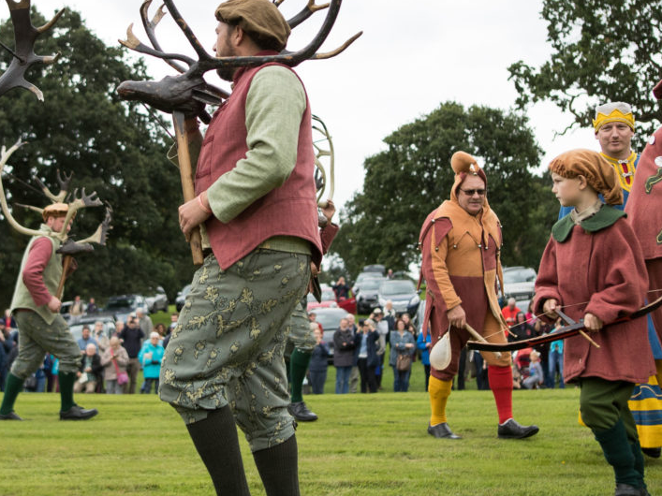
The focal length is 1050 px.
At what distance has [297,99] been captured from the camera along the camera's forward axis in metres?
4.11

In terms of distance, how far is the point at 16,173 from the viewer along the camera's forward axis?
42.0 meters

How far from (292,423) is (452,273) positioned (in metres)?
4.07

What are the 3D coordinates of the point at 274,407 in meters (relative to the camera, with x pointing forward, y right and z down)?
(4.30, -0.23, 0.64)

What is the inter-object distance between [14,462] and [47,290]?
347 cm

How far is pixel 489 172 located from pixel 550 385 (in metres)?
35.2

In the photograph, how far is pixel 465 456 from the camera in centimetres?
704

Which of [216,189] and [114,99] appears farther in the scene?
[114,99]

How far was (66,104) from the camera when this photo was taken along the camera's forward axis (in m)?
41.3

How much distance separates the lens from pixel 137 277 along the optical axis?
1806 inches

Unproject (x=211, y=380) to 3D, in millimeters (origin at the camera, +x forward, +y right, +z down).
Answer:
(3972, -451, 497)

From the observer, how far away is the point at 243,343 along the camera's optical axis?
400 cm

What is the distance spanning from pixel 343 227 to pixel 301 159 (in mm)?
67040

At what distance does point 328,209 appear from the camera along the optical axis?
29.9 feet

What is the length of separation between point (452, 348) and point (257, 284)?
4.65 metres

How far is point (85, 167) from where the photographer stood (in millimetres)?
42658

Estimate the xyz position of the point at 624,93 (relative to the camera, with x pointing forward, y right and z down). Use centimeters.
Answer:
(3567, 956, -512)

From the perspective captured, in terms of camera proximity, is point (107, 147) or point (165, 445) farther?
point (107, 147)

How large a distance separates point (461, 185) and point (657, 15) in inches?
1213

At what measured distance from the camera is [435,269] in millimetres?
8201

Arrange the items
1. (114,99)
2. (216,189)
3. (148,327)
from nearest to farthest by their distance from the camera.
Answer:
(216,189) → (148,327) → (114,99)

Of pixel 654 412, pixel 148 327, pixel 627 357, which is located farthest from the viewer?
pixel 148 327

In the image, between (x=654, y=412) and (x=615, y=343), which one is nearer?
(x=615, y=343)
